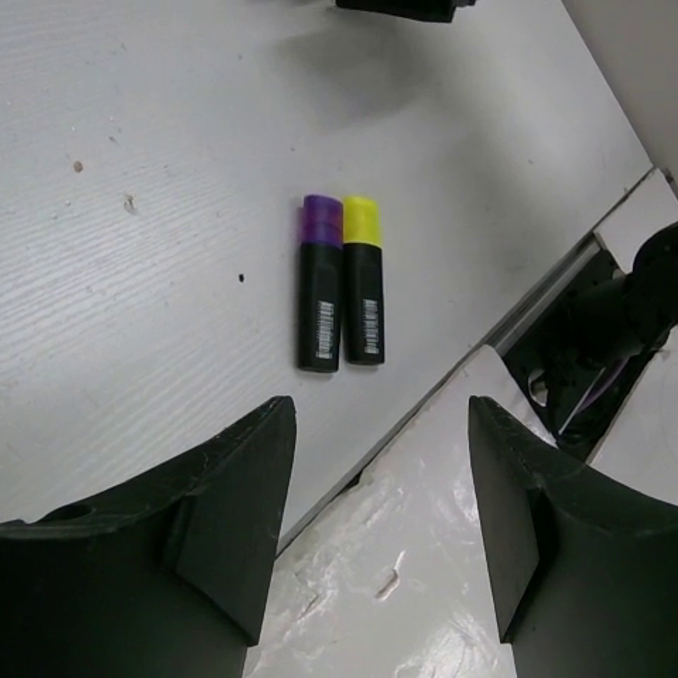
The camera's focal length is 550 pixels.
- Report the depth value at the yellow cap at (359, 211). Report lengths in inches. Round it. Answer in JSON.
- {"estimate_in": 13}
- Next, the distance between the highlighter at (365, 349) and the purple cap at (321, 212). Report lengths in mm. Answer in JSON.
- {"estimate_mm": 84}
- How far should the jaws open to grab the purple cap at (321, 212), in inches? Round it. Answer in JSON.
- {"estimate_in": 1}
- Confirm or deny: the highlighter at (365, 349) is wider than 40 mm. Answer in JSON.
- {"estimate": false}
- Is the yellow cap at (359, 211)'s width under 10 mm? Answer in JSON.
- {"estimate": false}
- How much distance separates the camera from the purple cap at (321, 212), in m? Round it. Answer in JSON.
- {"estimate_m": 0.32}
